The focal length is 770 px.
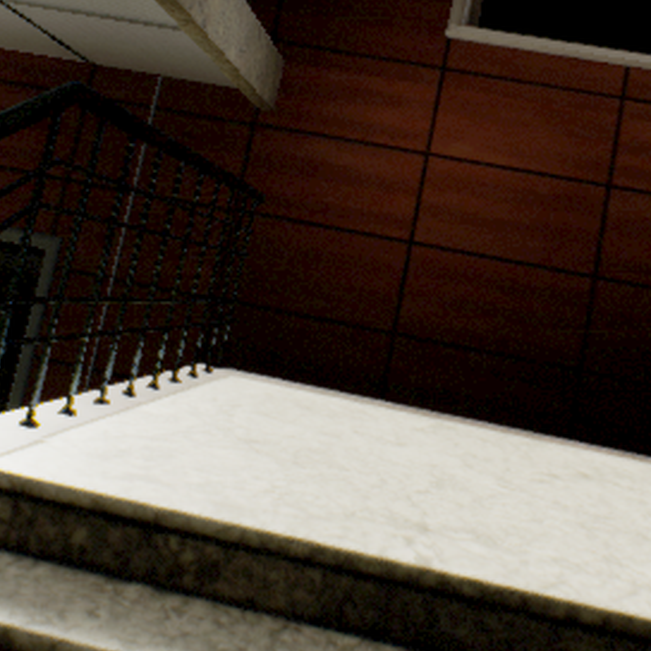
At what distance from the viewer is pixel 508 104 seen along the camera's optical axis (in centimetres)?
405

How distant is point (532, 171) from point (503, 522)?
2.34 metres

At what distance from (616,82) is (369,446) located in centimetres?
248

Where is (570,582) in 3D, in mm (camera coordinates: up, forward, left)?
(-573, 1866, -575)

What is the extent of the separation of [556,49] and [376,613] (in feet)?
10.4

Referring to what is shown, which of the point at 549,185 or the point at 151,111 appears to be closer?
the point at 549,185

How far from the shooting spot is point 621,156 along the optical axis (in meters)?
3.97

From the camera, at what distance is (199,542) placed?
1.89 m

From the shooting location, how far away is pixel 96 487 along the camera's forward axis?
1.93 metres

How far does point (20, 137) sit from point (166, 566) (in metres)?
3.36

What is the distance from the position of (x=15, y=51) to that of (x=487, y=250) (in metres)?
3.00

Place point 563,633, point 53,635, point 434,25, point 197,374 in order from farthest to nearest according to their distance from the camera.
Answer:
point 434,25 → point 197,374 → point 563,633 → point 53,635

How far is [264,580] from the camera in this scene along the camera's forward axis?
187 cm

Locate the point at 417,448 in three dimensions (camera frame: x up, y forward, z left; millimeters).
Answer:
(-450, 3098, -373)

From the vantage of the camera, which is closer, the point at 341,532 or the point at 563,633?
the point at 563,633

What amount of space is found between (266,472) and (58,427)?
25.0 inches

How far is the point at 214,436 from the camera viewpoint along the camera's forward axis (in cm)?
266

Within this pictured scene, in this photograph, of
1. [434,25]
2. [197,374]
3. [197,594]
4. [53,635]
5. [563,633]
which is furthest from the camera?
[434,25]

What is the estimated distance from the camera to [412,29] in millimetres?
4110

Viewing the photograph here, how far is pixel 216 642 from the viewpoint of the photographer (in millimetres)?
1696

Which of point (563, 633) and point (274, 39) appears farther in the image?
point (274, 39)

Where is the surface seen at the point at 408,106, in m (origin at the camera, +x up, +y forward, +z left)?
(1.24, 4.13, -0.47)

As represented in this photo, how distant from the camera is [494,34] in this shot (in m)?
3.94
